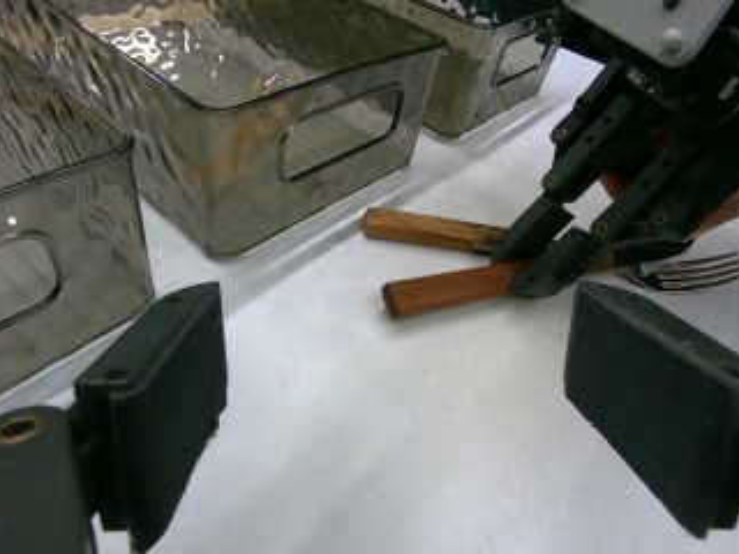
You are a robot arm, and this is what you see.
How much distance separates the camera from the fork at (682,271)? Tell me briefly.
Close to 0.279 m.

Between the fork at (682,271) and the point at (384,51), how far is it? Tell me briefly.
Roughly 0.209 m in a straight line.

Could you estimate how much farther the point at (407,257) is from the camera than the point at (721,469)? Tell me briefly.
It's 0.188 m deeper.

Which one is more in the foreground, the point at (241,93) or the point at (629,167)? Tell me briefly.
The point at (629,167), I think.

